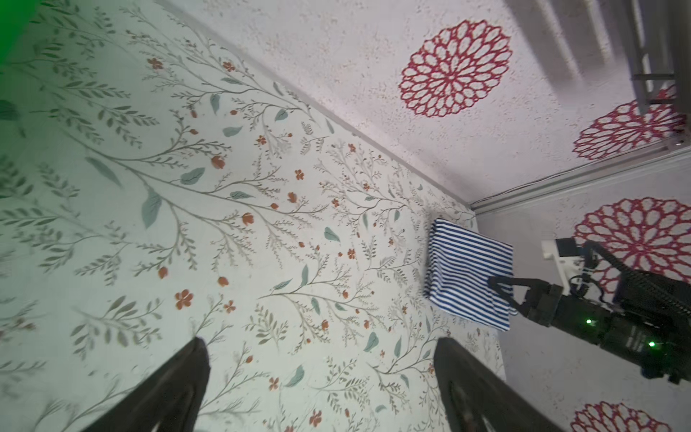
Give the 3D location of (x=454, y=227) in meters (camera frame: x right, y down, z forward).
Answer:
(0.278, 0.028, 0.528)

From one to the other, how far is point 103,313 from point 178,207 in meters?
0.107

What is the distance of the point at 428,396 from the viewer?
0.392 metres

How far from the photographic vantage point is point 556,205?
0.639 meters

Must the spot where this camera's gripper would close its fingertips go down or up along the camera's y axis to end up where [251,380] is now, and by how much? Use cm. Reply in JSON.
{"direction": "down", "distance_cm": 11.2}

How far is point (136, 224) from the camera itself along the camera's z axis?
234 millimetres

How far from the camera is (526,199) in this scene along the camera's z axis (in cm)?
68.9

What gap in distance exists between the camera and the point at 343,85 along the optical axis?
0.446 meters

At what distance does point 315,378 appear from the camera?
29.3 centimetres

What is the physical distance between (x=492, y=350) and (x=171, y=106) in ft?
2.484

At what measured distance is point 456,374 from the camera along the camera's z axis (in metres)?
0.081

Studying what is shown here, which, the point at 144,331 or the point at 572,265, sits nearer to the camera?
the point at 144,331

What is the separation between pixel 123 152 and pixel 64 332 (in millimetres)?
156

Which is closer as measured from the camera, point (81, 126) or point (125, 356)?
point (125, 356)

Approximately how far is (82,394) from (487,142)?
28.32 inches

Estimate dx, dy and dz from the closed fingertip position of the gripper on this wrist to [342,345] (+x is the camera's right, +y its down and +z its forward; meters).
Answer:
(0.021, 0.115, 0.233)

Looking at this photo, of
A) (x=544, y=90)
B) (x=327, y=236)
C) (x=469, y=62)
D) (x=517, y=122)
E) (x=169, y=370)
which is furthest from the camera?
(x=517, y=122)

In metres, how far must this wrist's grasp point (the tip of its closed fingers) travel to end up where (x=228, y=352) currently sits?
0.201

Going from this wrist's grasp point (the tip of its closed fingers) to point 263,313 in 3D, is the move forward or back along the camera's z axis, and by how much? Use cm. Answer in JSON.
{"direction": "forward", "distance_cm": 18.6}

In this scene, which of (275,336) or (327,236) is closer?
(275,336)

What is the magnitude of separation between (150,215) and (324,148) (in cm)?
26.9

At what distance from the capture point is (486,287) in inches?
19.51

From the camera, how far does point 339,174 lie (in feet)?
1.384

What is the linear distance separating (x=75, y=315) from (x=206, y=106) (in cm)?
24.3

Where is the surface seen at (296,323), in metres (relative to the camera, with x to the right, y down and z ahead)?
(-0.038, 0.126, 0.298)

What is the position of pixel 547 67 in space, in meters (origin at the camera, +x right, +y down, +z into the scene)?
(0.362, -0.224, 0.395)

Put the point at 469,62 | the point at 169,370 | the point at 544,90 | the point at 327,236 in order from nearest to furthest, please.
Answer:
the point at 169,370, the point at 327,236, the point at 469,62, the point at 544,90
